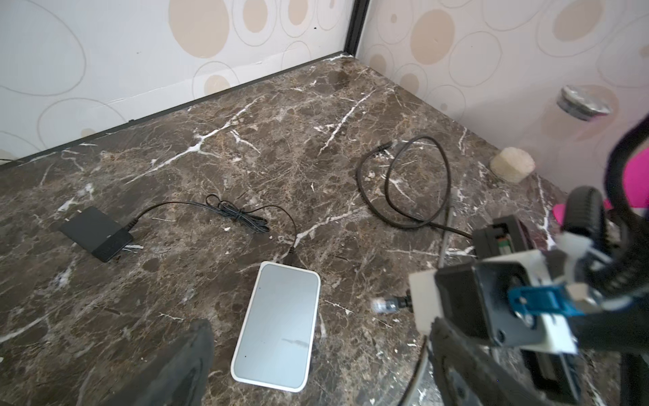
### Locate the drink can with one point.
I don't see a drink can.

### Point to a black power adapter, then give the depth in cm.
(95, 237), 23.8 cm

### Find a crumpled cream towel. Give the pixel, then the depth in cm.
This photo doesn't show any crumpled cream towel.

